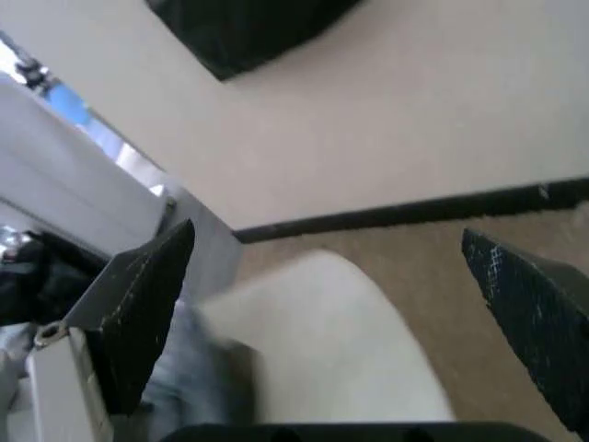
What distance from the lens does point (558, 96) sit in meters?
0.349

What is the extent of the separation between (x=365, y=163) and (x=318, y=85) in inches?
6.29

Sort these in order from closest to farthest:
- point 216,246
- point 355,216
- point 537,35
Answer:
point 537,35 → point 355,216 → point 216,246

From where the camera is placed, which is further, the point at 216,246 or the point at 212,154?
the point at 216,246

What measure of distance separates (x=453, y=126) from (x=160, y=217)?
4.146 ft

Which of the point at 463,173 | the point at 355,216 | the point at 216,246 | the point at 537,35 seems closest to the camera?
the point at 537,35

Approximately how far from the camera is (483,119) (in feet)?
1.334

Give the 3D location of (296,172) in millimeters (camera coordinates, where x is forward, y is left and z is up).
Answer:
(637, -13, 80)

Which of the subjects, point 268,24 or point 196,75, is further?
point 196,75

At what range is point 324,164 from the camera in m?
0.591

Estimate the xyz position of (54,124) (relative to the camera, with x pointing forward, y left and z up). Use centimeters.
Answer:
(112.9, 90.6, 28.1)

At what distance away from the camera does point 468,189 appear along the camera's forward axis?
522 millimetres

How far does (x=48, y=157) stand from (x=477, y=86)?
1.381m

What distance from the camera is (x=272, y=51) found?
37.3cm

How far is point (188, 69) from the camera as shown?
0.500 metres

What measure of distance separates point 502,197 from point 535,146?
0.106 meters

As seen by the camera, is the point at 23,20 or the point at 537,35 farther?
the point at 23,20

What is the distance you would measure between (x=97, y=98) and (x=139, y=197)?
0.719m

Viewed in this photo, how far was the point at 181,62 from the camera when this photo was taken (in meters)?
0.490

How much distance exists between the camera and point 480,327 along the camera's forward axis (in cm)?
49.0

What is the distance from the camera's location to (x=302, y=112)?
1.644 feet

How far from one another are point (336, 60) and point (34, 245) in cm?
131.5

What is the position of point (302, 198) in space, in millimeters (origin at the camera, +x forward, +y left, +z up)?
(708, -27, 43)
